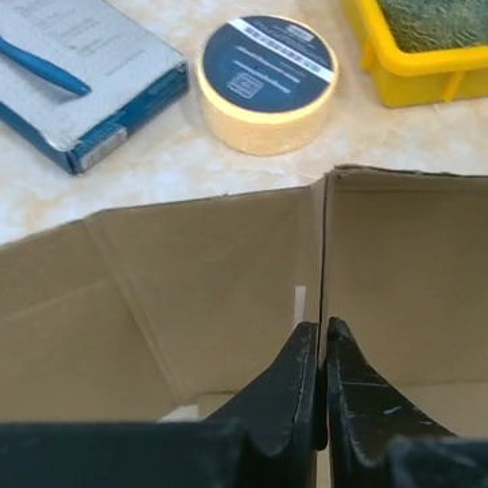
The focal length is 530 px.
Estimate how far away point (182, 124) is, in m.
0.394
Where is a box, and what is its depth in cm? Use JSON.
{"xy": [38, 8], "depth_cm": 37.9}
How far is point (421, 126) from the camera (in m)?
0.423
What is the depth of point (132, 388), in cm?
23.9
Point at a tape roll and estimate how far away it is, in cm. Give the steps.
Position in the image: (266, 70)
Edges: (200, 86), (334, 86)
Size in the image = 334 - 200 = 134 px
Real size ≈ 9.5 cm
Distance from the camera = focal length × real size / size in the image = 530 × 9.5 / 134 = 37.6 cm
